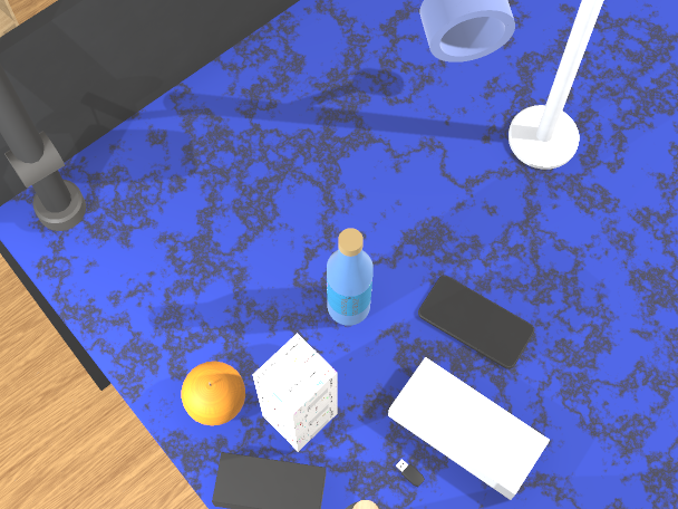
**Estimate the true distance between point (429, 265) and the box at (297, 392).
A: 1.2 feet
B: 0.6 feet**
A

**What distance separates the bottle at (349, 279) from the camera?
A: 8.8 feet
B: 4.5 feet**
B

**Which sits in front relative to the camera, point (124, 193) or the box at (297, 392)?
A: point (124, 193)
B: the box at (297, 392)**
B

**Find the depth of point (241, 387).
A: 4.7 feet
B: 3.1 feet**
A

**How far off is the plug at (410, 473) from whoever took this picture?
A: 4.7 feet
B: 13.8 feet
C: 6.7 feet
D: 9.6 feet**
A

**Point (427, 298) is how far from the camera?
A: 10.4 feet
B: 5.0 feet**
B

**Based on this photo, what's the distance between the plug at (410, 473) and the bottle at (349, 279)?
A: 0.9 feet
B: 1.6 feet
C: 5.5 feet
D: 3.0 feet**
A

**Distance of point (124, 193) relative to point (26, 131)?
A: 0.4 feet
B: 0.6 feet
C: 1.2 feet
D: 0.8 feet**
D

